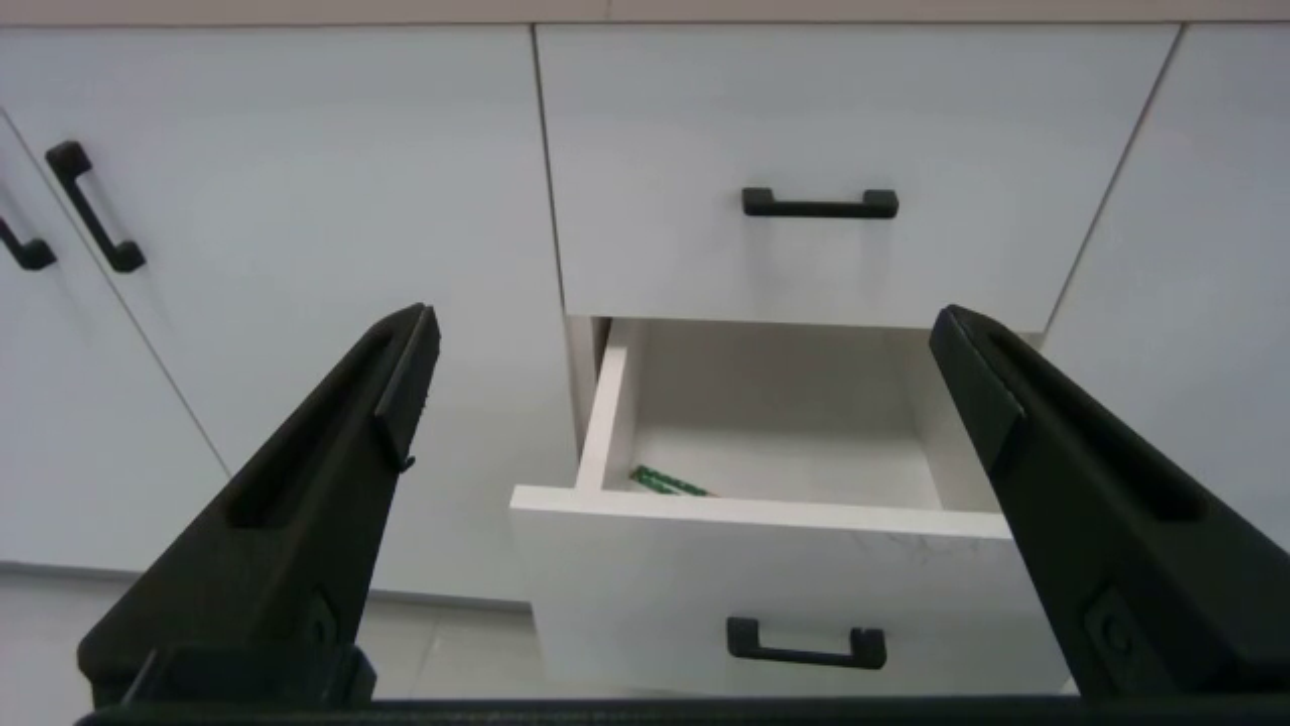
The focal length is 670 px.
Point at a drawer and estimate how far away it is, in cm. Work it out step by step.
Position in the image: (974, 117)
Endpoints: (553, 178), (1109, 178)
Size in the image = 1109 - 553 = 556 px
Real size ~ 37.3 cm
Depth = focal length * real size / size in the image = 670 * 37.3 / 556 = 44.9 cm
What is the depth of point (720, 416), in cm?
69.9
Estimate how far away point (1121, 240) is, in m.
0.47
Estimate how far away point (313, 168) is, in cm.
47.9
